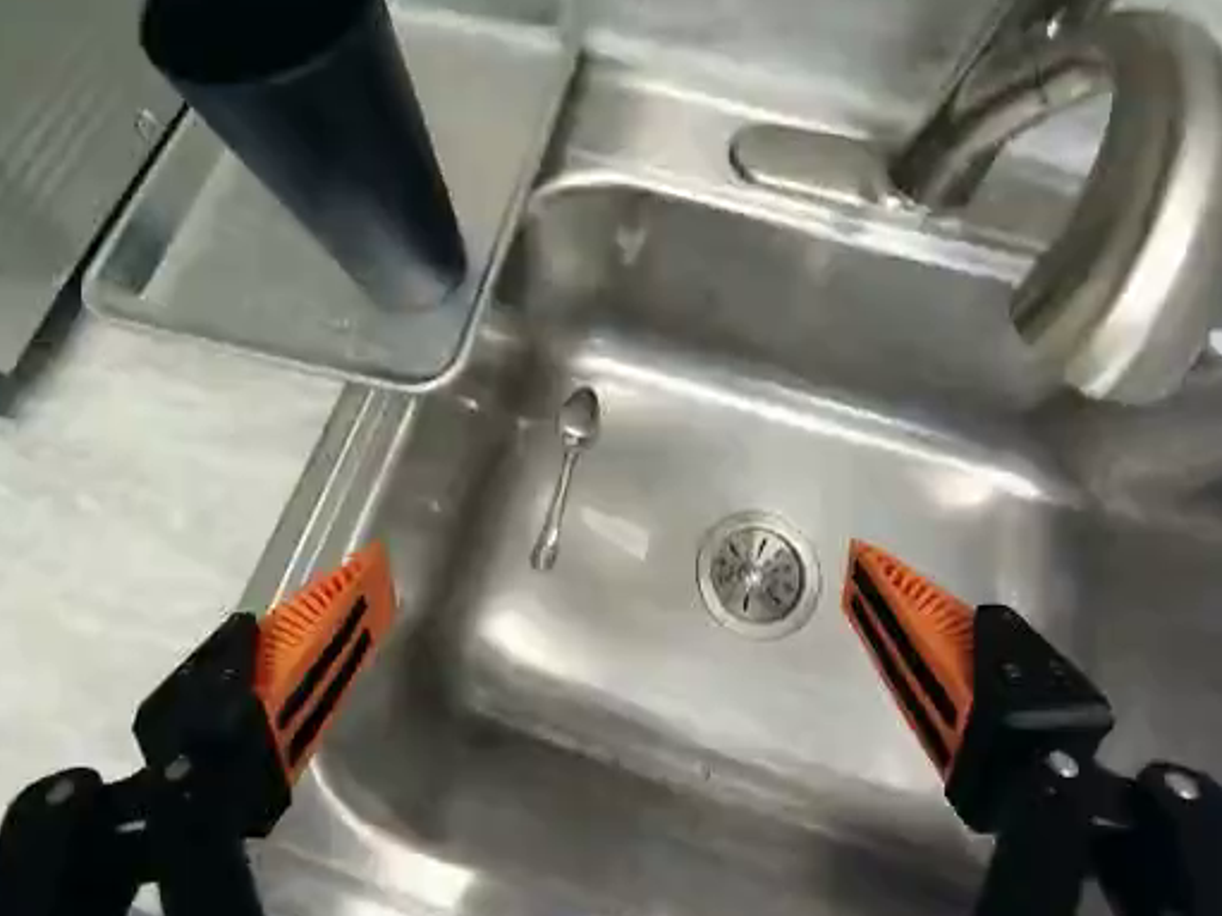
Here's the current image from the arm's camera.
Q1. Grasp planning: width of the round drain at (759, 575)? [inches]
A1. 4.3 in.

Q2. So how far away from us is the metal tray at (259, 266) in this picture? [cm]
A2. 36.0 cm.

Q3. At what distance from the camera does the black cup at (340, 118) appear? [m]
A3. 0.214 m.

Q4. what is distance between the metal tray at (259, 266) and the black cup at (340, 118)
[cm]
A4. 19.0 cm.

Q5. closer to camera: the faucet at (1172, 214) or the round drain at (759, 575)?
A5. The faucet.

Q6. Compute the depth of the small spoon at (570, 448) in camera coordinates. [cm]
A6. 54.4 cm.

